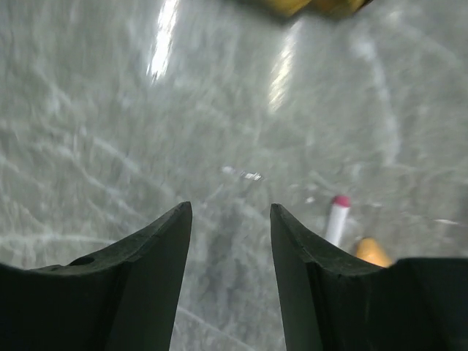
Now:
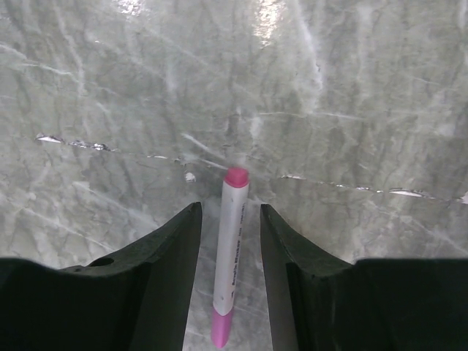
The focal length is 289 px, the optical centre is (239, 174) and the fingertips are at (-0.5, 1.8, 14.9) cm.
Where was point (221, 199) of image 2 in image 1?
[329, 216]
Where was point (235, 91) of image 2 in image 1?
[346, 148]
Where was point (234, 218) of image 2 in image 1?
[339, 230]
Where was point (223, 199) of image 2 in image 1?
[331, 216]
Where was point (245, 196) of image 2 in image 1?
[345, 215]
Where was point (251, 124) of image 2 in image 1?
[353, 169]
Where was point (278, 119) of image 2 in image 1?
[370, 167]
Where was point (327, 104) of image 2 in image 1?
[399, 159]
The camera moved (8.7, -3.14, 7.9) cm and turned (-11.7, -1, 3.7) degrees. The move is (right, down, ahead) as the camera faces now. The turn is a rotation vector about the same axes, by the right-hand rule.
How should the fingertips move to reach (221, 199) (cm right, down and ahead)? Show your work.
In image 1: (329, 216)
Lens distortion: small
Without the rotation = (329, 216) rotated by (11.7, 1, -3.7) degrees = (335, 151)
Shift in x = 335 - 221 = 114 px
Pixels from centre = 335 - 239 = 96 px
Depth = (focal length * move right - pixels from centre * move ahead) / shift = (289 * 8.7 - 96 * 7.9) / 114 = (2514.3 - 758.4) / 114 = 1755.9 / 114 = 15.4 cm
Right of the camera = (x - centre x) * depth / focal length = (221 - 239) * 15.4 / 289 = -1.0 cm
Down from the camera = (y - centre y) * depth / focal length = (199 - 174) * 15.4 / 289 = 1.3 cm
From the fingertips = (right, down, depth) - fingertips = (-1.0, 1.3, 15.4) - (-0.5, 1.8, 14.9) = (-0.5, -0.5, 0.5) cm
Is that point where the fingertips would close? maybe
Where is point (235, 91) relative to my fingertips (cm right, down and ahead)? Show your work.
In image 1: (346, 148)
Lens distortion: small
Without the rotation = (346, 148) rotated by (11.7, 1, -3.7) degrees = (353, 79)
Shift in x = 353 - 235 = 118 px
Pixels from centre = 353 - 239 = 114 px
Depth = (focal length * move right - pixels from centre * move ahead) / shift = (289 * 8.7 - 114 * 7.9) / 118 = (2514.3 - 900.6) / 118 = 1613.7 / 118 = 13.7 cm
Right of the camera = (x - centre x) * depth / focal length = (235 - 239) * 13.7 / 289 = -0.2 cm
Down from the camera = (y - centre y) * depth / focal length = (91 - 174) * 13.7 / 289 = -3.9 cm
From the fingertips = (right, down, depth) - fingertips = (-0.2, -3.9, 13.7) - (-0.5, 1.8, 14.9) = (0.3, -5.7, -1.2) cm
Is that point where the fingertips would close? no
